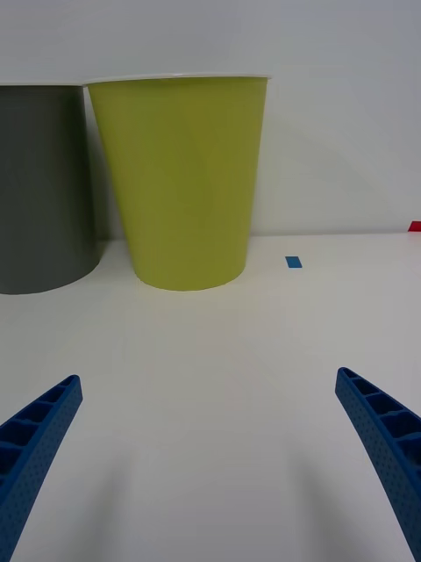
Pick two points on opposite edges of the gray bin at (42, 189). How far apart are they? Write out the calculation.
True size: about 23.0 cm
Edges: (54, 86), (54, 288)
Size in the image = 288 - 86 = 202 px
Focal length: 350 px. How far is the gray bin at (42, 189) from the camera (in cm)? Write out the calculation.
Distance = focal length * true size / size in the image = 350 * 23.0 / 202 = 39.9 cm
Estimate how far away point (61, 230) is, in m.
0.41
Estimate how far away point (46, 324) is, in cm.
37.0
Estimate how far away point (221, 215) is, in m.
0.39
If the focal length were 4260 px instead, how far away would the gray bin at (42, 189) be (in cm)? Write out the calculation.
Distance = focal length * true size / size in the image = 4260 * 23.0 / 202 = 485.0 cm
